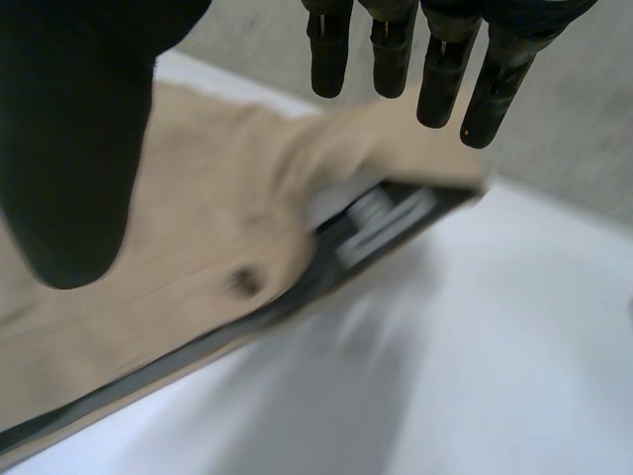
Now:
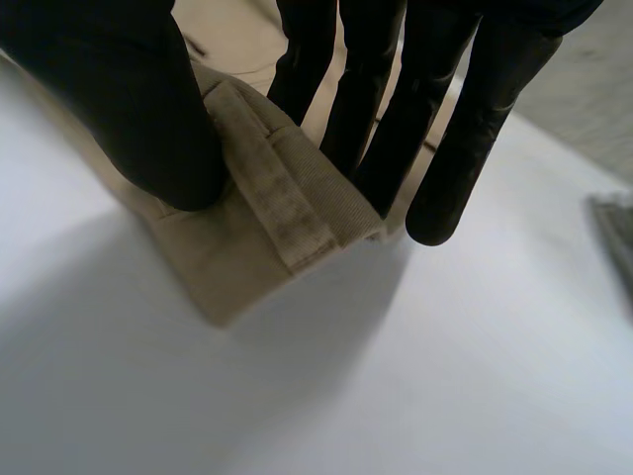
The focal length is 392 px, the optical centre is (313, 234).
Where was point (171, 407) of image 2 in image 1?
out of view
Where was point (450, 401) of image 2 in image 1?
out of view
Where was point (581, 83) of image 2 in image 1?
[605, 169]
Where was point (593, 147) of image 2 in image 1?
out of view
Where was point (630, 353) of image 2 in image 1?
out of view
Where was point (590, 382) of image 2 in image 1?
out of view
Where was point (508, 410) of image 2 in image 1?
out of view
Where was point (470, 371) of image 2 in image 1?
out of view
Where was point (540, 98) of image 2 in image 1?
[569, 186]
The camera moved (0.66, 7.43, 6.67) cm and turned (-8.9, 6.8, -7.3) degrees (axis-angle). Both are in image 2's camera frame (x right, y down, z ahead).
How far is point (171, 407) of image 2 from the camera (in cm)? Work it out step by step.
Match in image 1: out of view, so can't triangulate
Depth by eye ≈ 9.3 cm
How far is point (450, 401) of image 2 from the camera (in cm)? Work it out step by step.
Match in image 1: out of view, so can't triangulate
Depth by eye ≈ 13.2 cm
